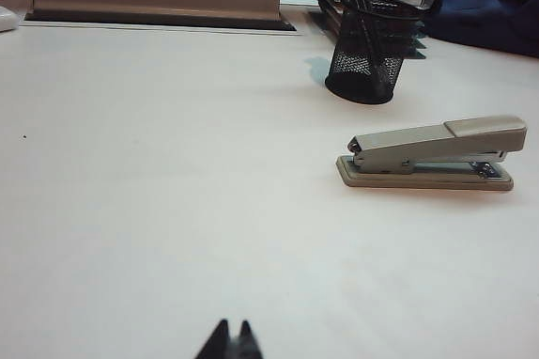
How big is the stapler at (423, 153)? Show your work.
True size ≈ 13.5 cm
Opposite edges: (353, 153), (506, 153)
Apparent size = 506 - 353 = 153 px
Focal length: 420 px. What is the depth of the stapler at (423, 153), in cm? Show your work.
Depth = focal length * true size / apparent size = 420 * 13.5 / 153 = 37.1 cm
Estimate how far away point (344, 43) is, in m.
0.48
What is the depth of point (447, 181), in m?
0.37
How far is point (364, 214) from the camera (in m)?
0.33
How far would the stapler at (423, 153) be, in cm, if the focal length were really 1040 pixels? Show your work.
Depth = focal length * true size / apparent size = 1040 * 13.5 / 153 = 91.8 cm
